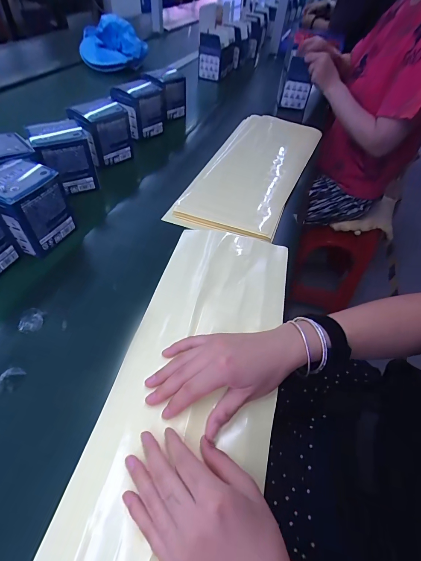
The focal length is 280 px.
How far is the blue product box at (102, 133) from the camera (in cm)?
54.7
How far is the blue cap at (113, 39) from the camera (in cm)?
93.8
